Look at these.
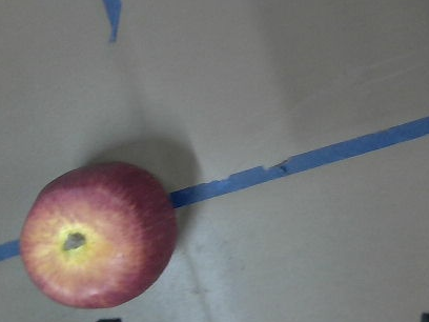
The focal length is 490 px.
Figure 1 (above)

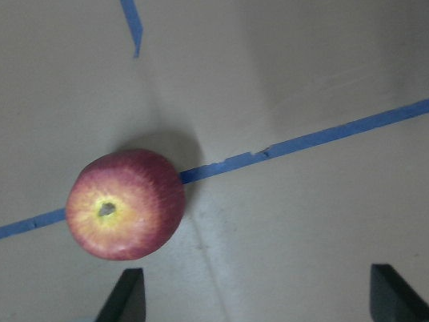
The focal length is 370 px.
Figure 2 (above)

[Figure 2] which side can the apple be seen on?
left
